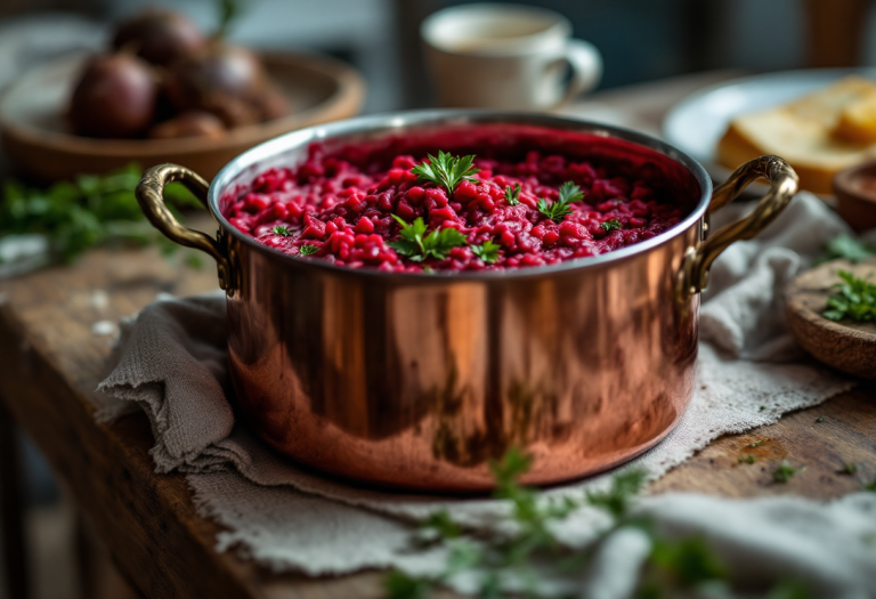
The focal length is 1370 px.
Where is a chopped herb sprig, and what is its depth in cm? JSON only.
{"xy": [426, 242], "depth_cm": 52.9}
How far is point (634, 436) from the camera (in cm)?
53.0
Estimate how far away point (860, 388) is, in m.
0.59
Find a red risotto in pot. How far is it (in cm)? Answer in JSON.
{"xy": [449, 212], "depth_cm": 54.6}
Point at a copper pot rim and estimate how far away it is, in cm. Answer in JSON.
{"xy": [454, 119], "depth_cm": 64.8}
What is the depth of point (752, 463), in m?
0.54
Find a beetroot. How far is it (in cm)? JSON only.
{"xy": [219, 83], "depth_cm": 87.1}
